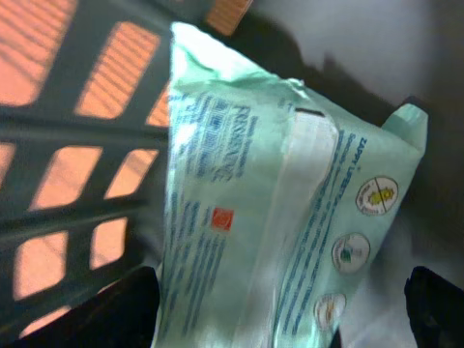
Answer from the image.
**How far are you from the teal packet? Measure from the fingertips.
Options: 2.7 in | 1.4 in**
1.4 in

